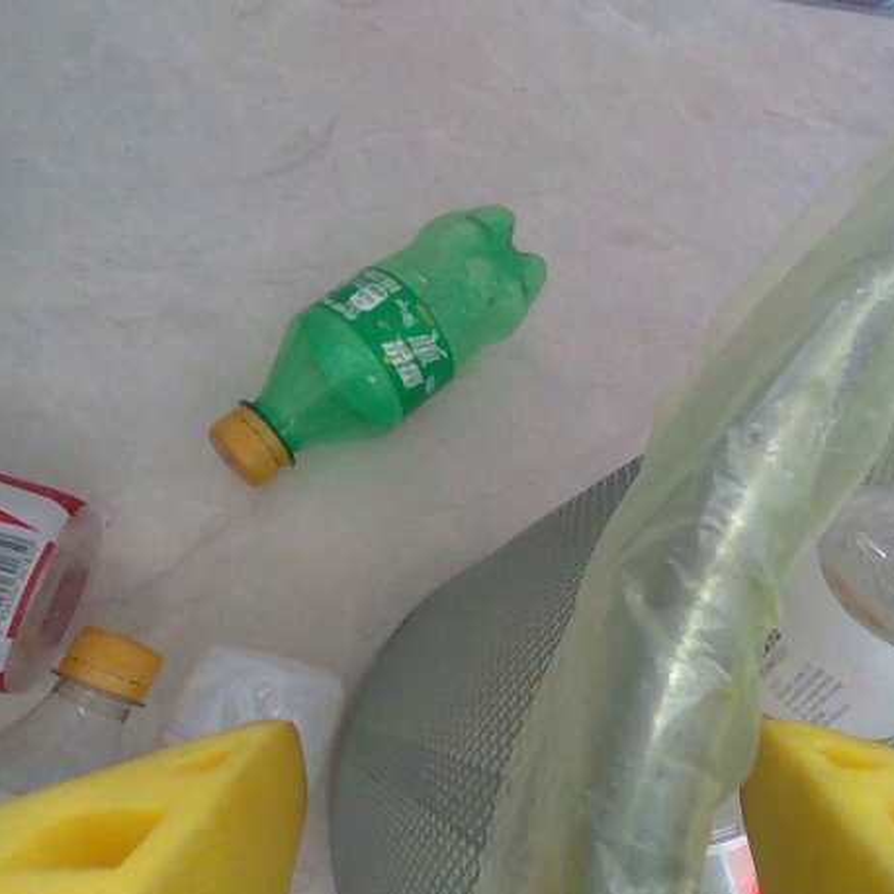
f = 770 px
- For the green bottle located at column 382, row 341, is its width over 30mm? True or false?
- True.
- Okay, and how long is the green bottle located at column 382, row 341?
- I make the green bottle located at column 382, row 341 about 157mm.
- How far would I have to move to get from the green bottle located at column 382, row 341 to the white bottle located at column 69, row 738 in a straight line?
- I get 177mm.
